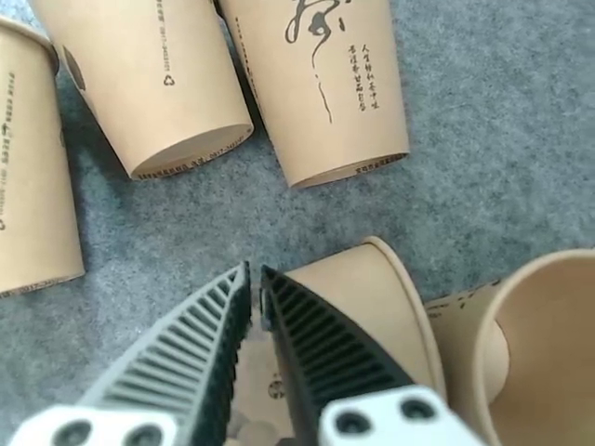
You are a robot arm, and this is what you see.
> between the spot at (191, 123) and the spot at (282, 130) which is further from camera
the spot at (282, 130)
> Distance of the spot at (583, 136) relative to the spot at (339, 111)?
about 160 mm
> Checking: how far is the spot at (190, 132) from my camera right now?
about 131 mm
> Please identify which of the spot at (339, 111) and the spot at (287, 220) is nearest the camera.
the spot at (339, 111)
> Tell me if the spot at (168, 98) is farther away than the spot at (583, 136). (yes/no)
no
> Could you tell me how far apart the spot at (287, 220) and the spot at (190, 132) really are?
about 65 mm
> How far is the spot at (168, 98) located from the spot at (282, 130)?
about 41 mm
